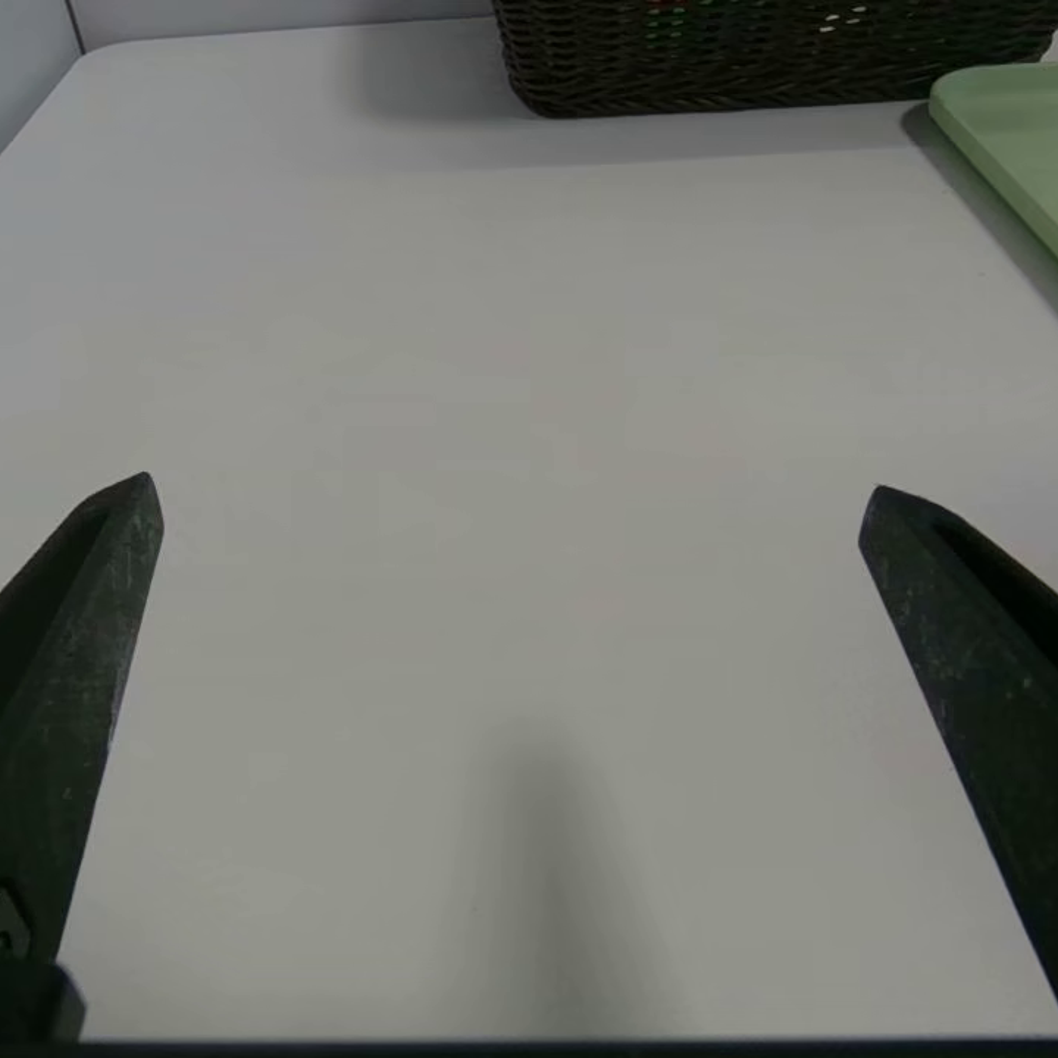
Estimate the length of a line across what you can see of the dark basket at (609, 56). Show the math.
Physical size ≈ 23.2 cm
Edges: (504, 58), (1035, 58)
Size in the image = 1035 - 504 = 531 px
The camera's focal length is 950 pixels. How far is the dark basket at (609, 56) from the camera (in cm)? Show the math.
Distance = focal length × physical size / size in the image = 950 × 23.2 / 531 = 41.5 cm
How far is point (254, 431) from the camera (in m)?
0.287
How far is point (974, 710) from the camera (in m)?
0.096
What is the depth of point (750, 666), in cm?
21.3
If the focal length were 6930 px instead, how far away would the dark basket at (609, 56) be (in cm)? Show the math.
Distance = focal length × physical size / size in the image = 6930 × 23.2 / 531 = 302.8 cm
